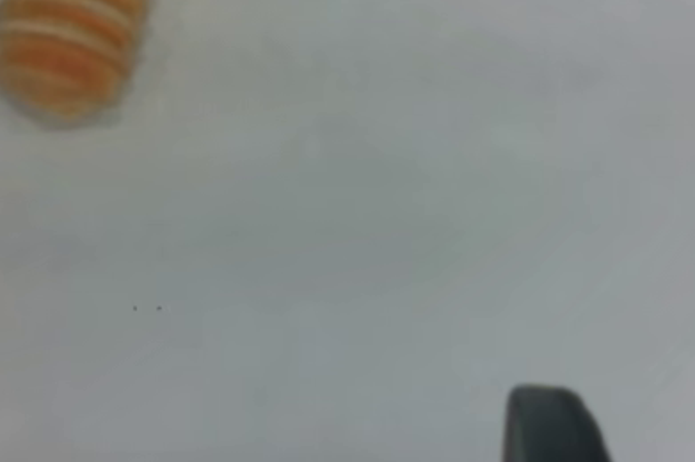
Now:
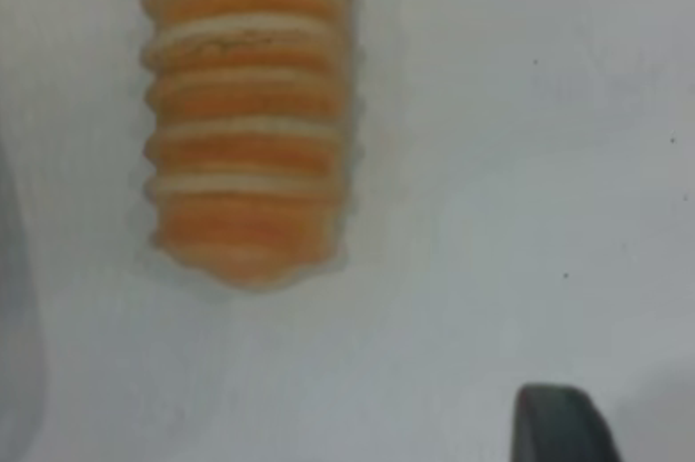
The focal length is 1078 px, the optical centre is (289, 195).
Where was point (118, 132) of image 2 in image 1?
out of view
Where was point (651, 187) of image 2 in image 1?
[323, 114]
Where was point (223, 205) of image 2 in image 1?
[46, 44]
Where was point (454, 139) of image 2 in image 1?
[206, 64]
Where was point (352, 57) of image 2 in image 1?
[149, 2]
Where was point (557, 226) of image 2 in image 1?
[261, 126]
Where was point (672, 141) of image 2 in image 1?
[341, 91]
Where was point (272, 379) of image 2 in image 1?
[46, 187]
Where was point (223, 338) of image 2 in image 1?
[16, 156]
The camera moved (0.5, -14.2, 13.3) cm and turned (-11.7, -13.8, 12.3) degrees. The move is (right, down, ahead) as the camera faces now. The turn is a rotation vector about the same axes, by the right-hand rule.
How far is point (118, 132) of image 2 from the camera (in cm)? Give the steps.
Match in image 1: out of view, so can't triangulate
Estimated depth ≈ 35.8 cm
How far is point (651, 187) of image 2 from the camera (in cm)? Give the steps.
Match in image 1: (323, 114)
Lens distortion: small
Corrected for the turn = (323, 114) rotated by (11.7, 13.8, -12.3) degrees = (551, -156)
Disparity in y = -156 − 187 = -343 px
Pixels from centre = -156 − 195 = -351 px
Depth = (focal length × move down − pixels from centre × move ahead) ÷ disparity = (1078 × (-14.2) − (-351) × 13.3) ÷ (-343) = (-15307.6 − (-4668.3)) ÷ (-343) = -10639.3 ÷ (-343) = 31.0 cm
